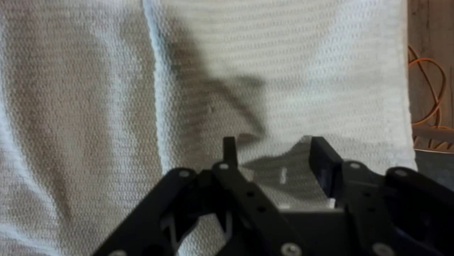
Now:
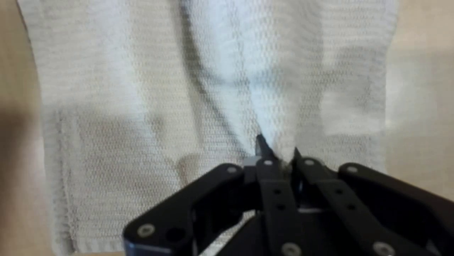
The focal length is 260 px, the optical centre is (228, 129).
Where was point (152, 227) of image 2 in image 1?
on the gripper
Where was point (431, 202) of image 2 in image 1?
on the gripper
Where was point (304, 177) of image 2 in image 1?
on the gripper
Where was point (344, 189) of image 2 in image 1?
on the gripper
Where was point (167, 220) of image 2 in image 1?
on the gripper
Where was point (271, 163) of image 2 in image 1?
on the gripper
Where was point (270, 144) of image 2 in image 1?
moved
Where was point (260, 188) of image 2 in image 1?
on the gripper
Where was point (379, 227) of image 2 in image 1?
on the gripper
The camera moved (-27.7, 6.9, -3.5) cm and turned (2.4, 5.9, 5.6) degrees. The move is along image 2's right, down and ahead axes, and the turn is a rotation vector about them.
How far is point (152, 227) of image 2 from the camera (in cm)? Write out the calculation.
Same point in image 1: it moves with the camera, so can't triangulate
Depth by eye: about 8.6 cm
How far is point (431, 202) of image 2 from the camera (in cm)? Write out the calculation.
Same point in image 1: it moves with the camera, so can't triangulate
Depth by eye: about 9.8 cm
